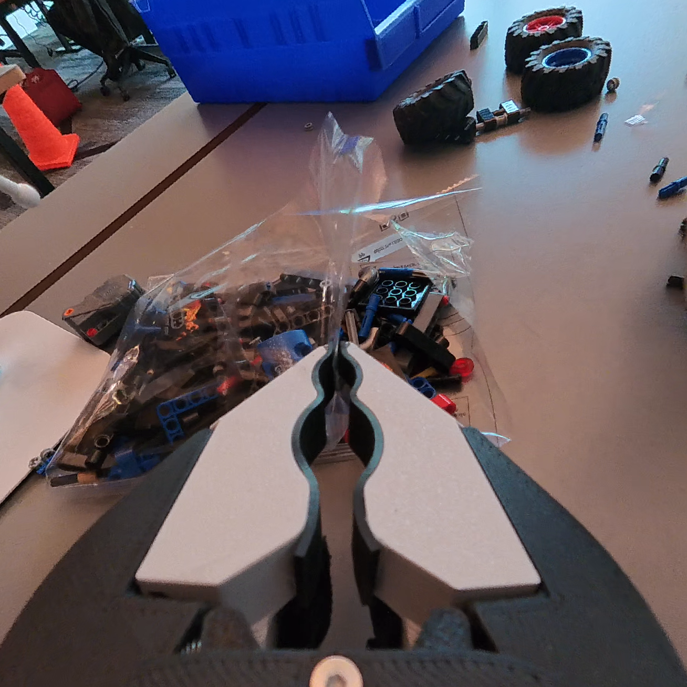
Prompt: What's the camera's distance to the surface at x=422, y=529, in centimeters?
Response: approx. 6.9 centimeters

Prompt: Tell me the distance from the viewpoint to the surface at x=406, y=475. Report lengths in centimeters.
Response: approx. 8.0 centimeters

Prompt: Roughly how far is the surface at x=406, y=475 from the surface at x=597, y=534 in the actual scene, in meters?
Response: approx. 0.109 meters

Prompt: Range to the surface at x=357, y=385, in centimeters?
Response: approx. 11.1 centimeters

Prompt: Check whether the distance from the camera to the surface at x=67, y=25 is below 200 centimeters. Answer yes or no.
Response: no

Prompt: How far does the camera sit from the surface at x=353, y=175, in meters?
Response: approx. 0.163 meters

